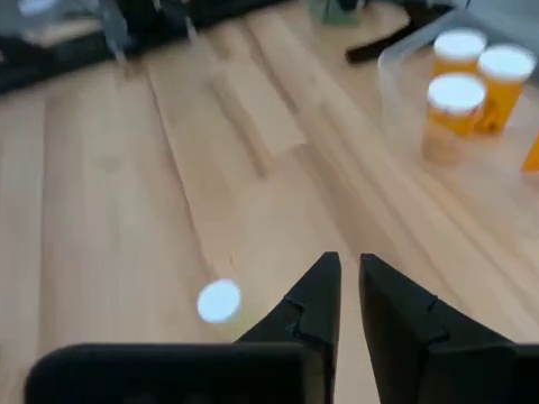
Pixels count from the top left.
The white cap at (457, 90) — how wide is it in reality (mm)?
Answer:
46 mm or so.
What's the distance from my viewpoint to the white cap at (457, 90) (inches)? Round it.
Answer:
Roughly 12 in from the viewpoint.
